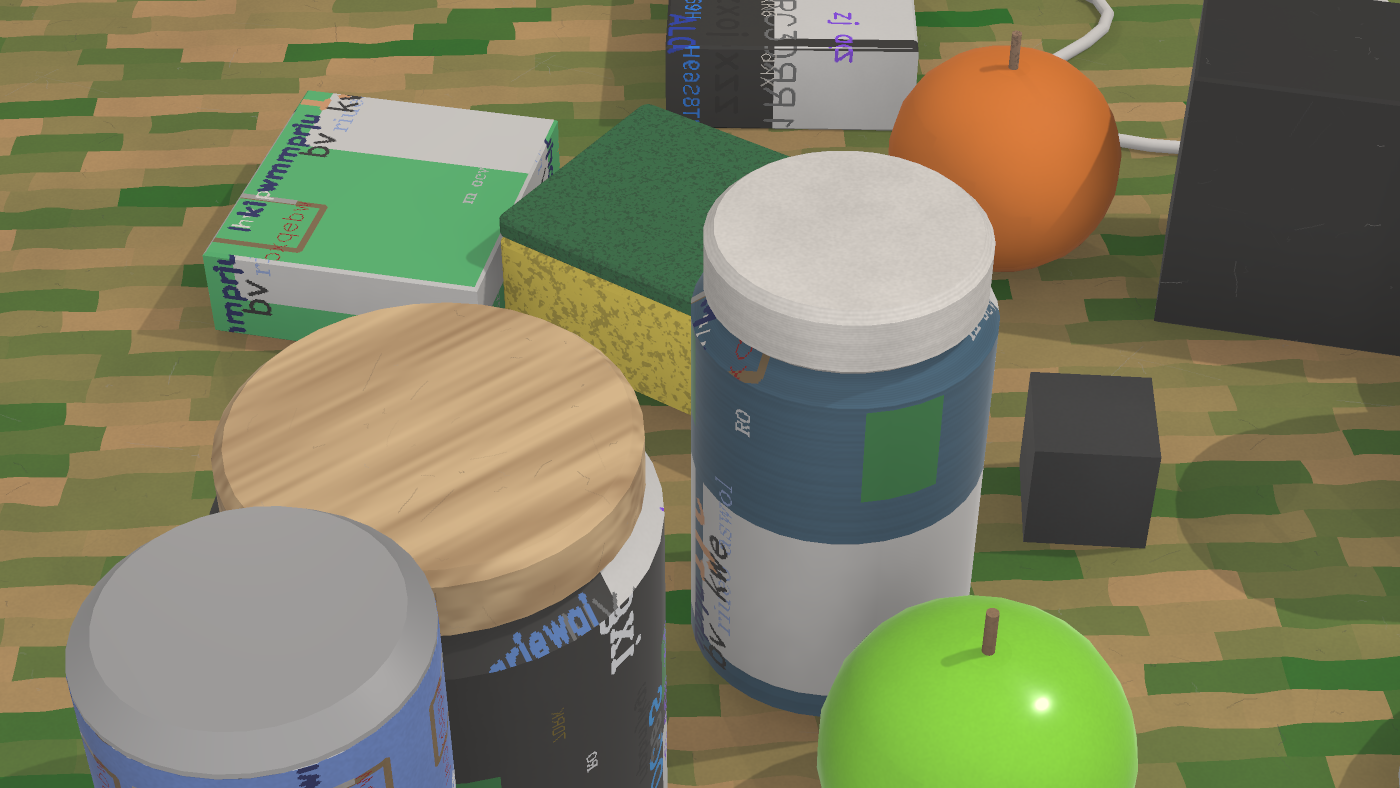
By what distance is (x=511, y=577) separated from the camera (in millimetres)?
364

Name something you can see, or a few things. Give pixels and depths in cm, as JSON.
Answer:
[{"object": "box", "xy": [373, 213], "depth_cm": 58.5}, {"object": "jar", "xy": [487, 520], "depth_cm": 37.0}]

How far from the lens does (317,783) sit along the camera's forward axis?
0.311 metres

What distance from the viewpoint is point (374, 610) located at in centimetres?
32.4

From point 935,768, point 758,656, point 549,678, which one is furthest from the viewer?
point 758,656

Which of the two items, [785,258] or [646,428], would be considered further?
[646,428]

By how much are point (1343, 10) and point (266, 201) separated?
27.9 cm

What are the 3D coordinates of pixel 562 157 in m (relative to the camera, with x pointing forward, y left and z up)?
(0.650, 0.039, 0.068)

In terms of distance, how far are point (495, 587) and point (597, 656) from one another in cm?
2.9

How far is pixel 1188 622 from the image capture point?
509 millimetres

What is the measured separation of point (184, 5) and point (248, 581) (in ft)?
1.396

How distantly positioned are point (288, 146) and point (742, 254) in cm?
22.0

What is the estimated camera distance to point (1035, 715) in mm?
416

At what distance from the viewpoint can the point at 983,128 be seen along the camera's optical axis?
22.53 inches

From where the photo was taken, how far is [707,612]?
0.482 m

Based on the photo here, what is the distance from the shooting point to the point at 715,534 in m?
0.464

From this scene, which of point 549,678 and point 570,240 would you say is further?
point 570,240

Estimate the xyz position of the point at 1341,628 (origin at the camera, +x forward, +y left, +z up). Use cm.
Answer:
(50.8, -14.4, -5.3)
